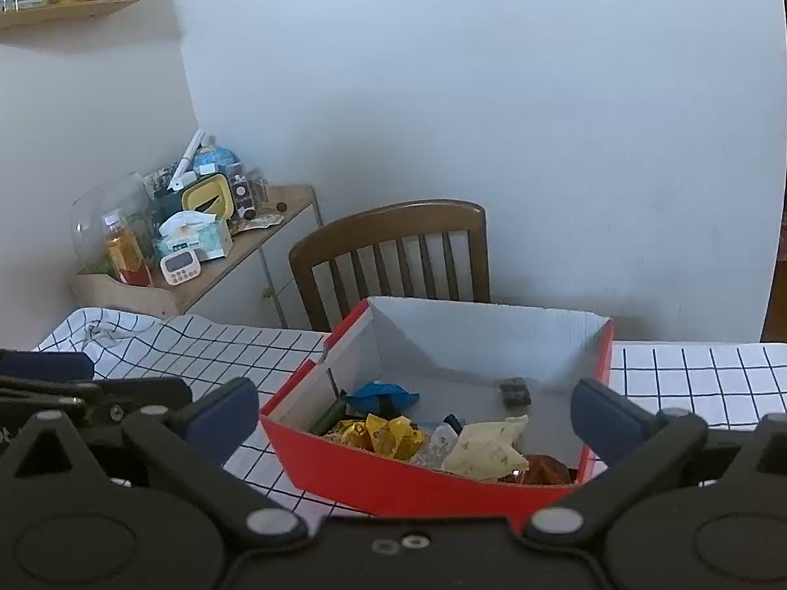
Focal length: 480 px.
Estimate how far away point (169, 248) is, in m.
0.945
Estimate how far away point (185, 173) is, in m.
1.121
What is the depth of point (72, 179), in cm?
87.5
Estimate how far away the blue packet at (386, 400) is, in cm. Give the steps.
True span ≈ 6.2 cm
Opposite edges: (352, 394), (411, 405)
Span in the image = √((411 − 352)² + (405 − 394)²) = 60 px
Depth = focal length × true span ÷ span in the image = 480 × 6.2 ÷ 60 = 49.6 cm
